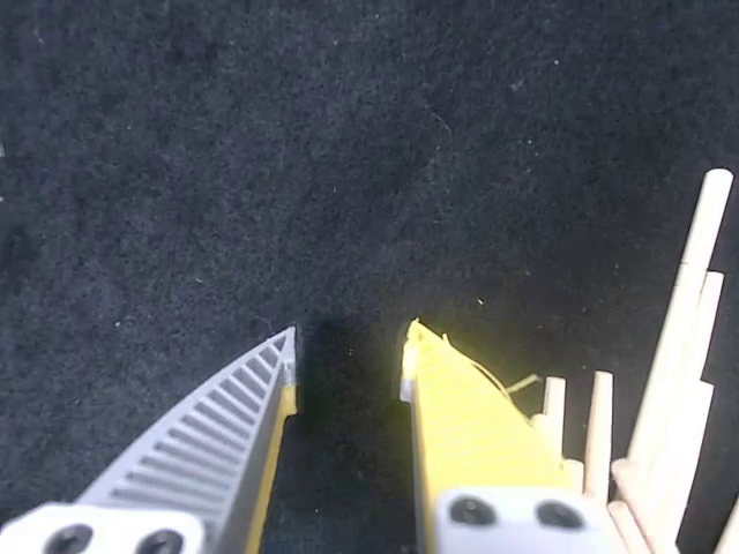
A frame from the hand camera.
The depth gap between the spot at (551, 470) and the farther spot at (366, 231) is 5.0 centimeters.
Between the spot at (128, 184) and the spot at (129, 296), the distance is 2.8 centimeters.
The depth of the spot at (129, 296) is 13.4 centimeters.
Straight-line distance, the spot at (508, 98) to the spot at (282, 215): 6.6 centimeters.
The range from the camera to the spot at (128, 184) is 13.2 centimeters.
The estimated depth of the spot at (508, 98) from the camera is 13.5 centimeters.
